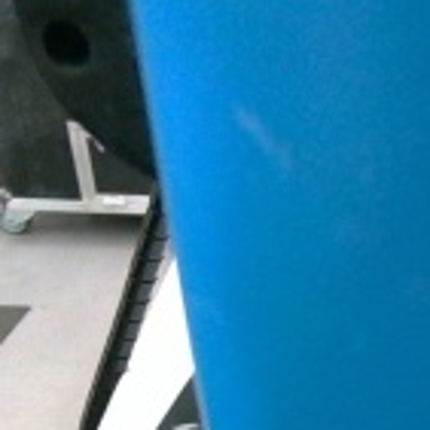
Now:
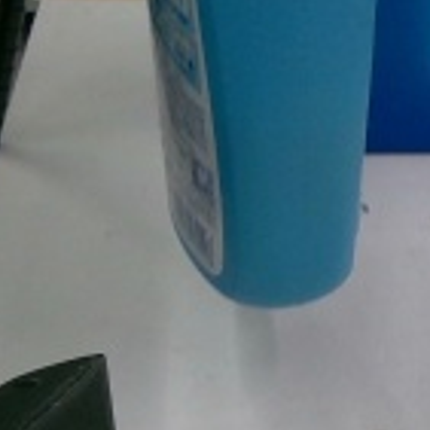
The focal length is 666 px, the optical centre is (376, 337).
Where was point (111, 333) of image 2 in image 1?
out of view
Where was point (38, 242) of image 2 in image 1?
out of view
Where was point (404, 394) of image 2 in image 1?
out of view
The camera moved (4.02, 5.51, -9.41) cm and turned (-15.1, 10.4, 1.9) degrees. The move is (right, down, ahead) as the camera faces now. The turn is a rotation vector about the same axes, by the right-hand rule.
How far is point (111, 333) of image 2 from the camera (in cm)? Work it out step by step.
In image 1: out of view, so can't triangulate
Depth ≈ 27.2 cm
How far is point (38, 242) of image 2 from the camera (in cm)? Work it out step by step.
In image 1: out of view, so can't triangulate
Depth ≈ 30.4 cm
